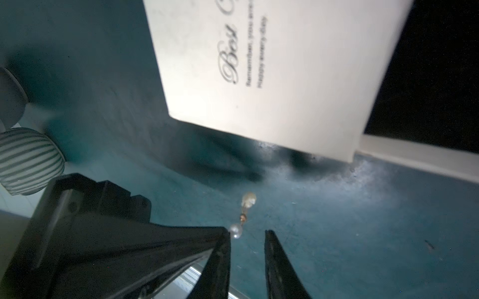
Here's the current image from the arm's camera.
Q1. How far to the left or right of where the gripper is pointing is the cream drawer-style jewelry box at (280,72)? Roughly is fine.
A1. 1 cm to the right

